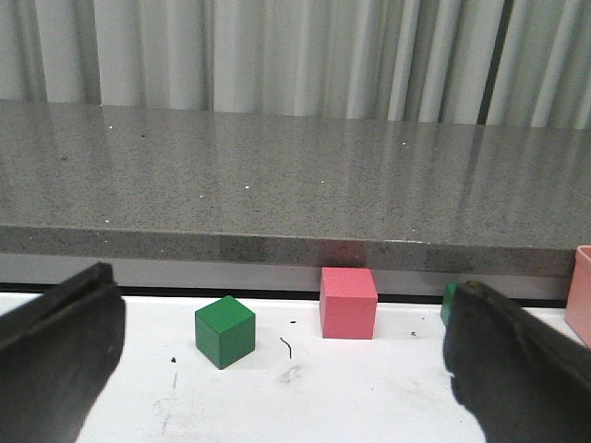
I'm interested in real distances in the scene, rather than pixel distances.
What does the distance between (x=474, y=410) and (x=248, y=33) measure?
3.439 feet

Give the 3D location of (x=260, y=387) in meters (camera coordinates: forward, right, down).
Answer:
(0.463, -0.036, 0.189)

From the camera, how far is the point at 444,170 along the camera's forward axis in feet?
2.66

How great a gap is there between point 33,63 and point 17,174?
1.784 feet

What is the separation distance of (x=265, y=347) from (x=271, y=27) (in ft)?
2.56

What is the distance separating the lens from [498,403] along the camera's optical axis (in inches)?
3.25

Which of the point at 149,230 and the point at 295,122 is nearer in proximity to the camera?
the point at 149,230

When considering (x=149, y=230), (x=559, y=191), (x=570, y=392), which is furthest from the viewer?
(x=559, y=191)

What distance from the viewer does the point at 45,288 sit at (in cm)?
59.2

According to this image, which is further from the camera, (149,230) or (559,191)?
(559,191)

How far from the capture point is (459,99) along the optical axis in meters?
1.11

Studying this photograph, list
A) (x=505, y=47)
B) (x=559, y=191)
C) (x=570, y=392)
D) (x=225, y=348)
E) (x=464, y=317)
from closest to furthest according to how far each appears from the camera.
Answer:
(x=570, y=392)
(x=464, y=317)
(x=225, y=348)
(x=559, y=191)
(x=505, y=47)

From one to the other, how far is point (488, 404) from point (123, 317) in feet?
0.24

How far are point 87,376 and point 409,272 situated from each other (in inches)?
21.06

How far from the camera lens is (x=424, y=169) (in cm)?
81.0

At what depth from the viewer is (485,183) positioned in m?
0.76

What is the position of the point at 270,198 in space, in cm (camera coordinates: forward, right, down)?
(66.0, -3.8, -0.3)

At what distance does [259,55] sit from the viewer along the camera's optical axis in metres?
1.08

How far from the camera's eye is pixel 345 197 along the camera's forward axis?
2.209 ft

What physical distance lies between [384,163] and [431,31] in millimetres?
421

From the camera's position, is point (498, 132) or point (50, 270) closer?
point (50, 270)

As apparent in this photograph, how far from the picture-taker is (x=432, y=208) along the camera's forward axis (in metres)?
0.66

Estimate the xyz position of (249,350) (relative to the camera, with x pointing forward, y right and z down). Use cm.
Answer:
(50.1, -5.1, 16.5)
